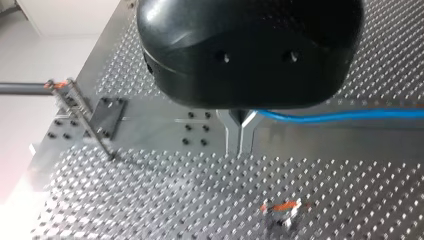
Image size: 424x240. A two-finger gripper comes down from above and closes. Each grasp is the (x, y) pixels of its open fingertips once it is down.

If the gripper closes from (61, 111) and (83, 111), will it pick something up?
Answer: No

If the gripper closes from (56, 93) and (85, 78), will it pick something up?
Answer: No

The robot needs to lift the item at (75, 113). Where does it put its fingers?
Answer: [[48, 106], [78, 91]]

